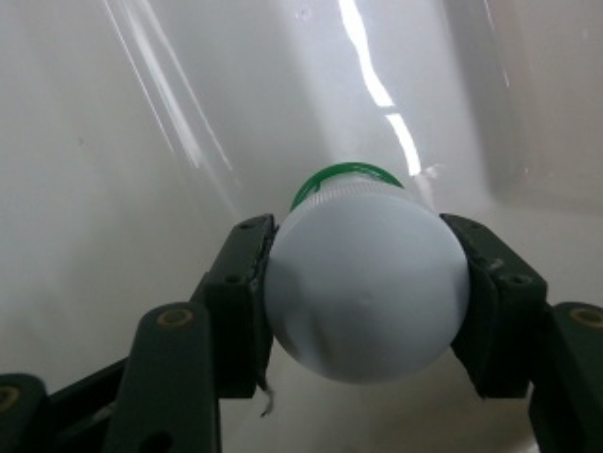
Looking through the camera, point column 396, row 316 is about 3.1 inches away.
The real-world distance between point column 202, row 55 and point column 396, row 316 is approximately 5.6 inches.
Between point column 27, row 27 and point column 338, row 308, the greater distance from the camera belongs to point column 27, row 27.
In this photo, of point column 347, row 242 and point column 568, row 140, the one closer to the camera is point column 347, row 242.
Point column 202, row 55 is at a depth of 6.8 inches.
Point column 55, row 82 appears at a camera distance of 6.8 inches.
